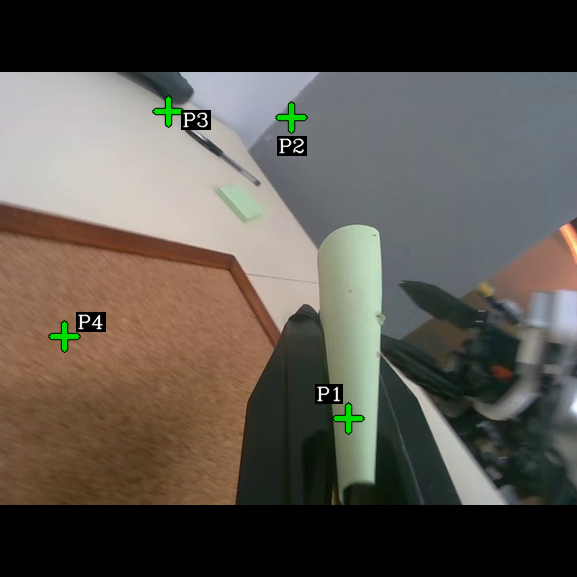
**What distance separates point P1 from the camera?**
6.1 centimetres

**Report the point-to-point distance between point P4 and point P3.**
44.7 centimetres

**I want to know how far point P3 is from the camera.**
49.1 centimetres

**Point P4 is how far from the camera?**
14.4 centimetres

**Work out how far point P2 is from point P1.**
80.9 centimetres

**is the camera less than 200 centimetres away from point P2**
yes

